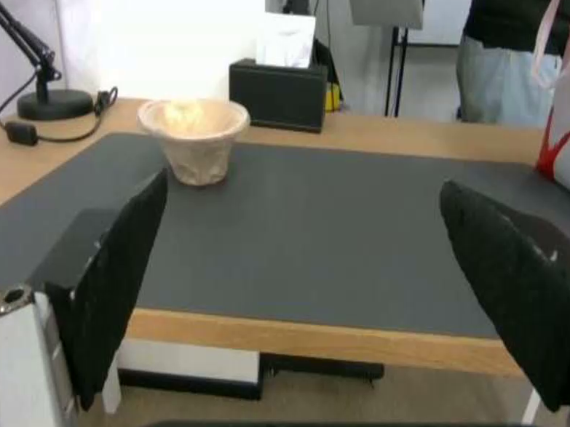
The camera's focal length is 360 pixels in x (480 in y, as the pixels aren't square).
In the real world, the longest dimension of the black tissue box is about 19.7 cm.
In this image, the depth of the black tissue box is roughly 72.4 cm.
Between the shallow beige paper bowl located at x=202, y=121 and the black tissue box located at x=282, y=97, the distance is 20.7 cm.
